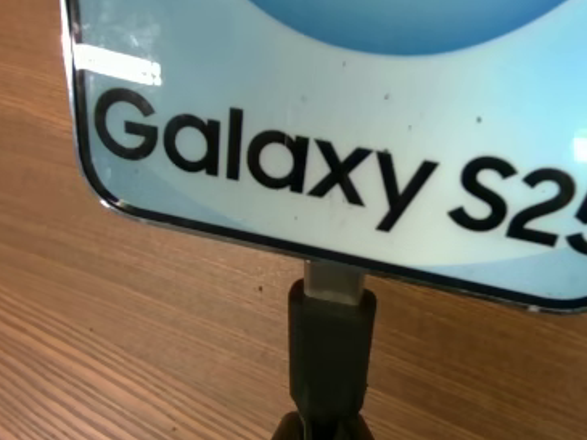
| range to the surface at [510, 320] | 252 millimeters. |
| camera range to the surface at [248, 236] | 67 millimeters. |
| the surface at [166, 265] depth from viewpoint | 334 millimeters. |
| distance from camera to the surface at [10, 427] | 360 millimeters. |
| the surface at [5, 394] depth estimate | 366 millimeters. |
